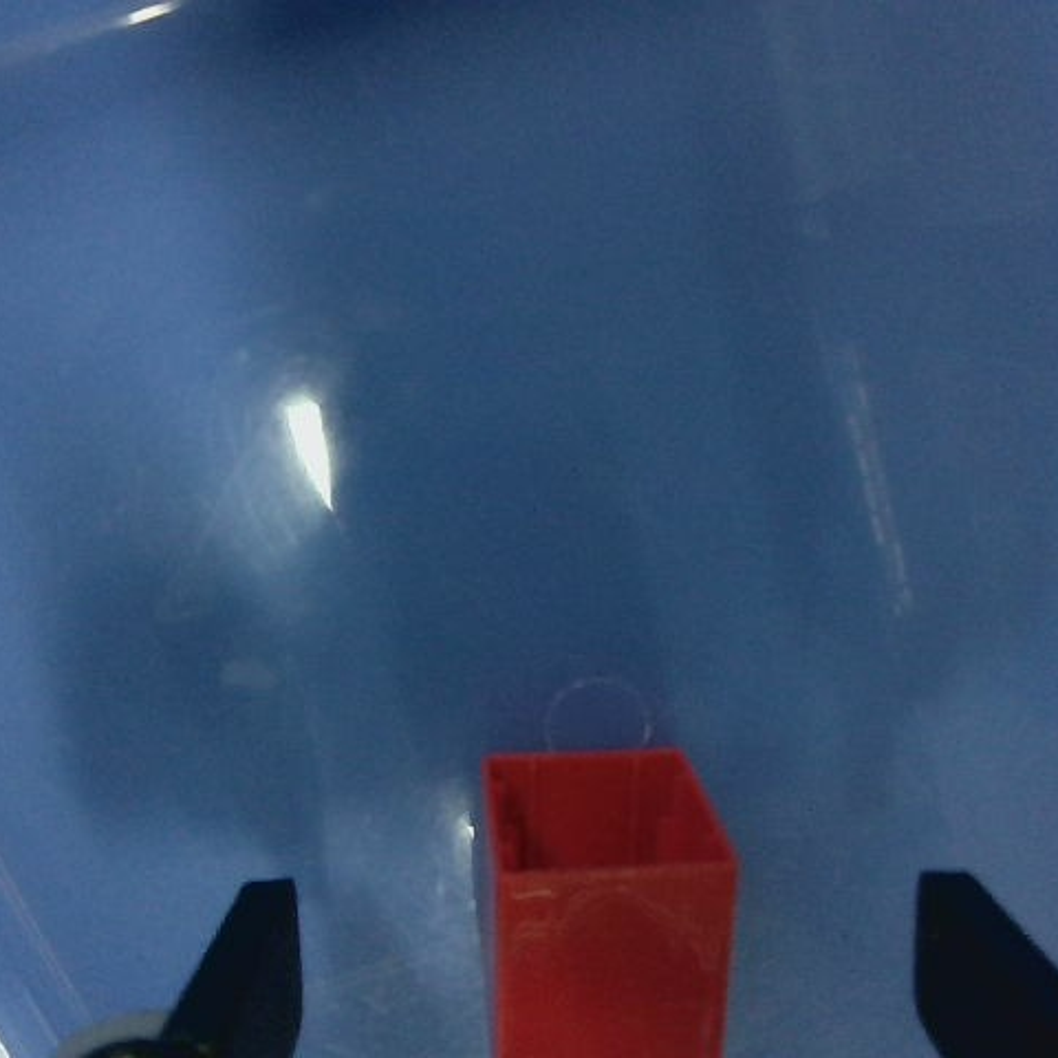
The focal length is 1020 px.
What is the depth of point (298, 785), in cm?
15.4
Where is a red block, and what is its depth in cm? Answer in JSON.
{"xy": [611, 849], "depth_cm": 15.2}
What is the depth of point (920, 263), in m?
0.142
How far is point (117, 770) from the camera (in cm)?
15.0
